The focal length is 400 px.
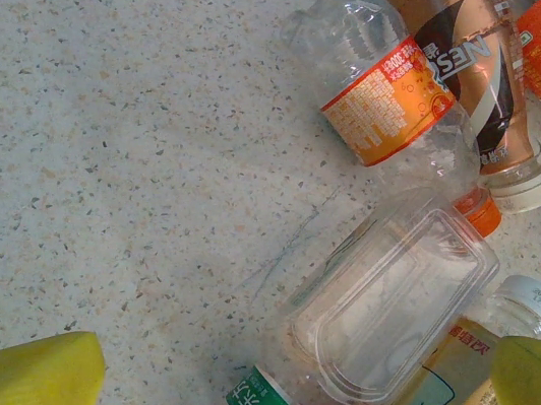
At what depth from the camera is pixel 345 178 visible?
0.232 metres

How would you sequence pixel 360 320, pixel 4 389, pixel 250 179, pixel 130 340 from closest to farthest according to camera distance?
pixel 4 389, pixel 360 320, pixel 130 340, pixel 250 179

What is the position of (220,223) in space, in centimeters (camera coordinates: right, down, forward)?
(-2.7, 1.2, 21.6)

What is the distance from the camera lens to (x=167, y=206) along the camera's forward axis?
213 millimetres

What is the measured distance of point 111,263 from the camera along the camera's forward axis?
204mm

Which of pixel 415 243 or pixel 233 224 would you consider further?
pixel 233 224

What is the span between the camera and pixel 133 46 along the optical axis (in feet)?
0.741

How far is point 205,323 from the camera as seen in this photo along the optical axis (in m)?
0.206

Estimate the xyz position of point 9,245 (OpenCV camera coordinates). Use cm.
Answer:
(-12.7, 2.1, 19.8)

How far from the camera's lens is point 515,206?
225mm

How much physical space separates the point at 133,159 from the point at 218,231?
0.059 metres

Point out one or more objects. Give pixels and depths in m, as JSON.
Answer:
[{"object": "plastic bottles", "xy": [392, 301], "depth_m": 0.169}, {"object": "table", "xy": [117, 149], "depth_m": 0.214}]

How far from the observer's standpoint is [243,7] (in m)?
0.241

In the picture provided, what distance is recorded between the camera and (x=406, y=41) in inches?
7.38

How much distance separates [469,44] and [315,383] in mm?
182

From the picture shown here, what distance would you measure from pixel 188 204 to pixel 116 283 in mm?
54

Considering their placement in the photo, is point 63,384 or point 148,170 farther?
point 148,170

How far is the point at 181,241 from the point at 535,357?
0.169 m
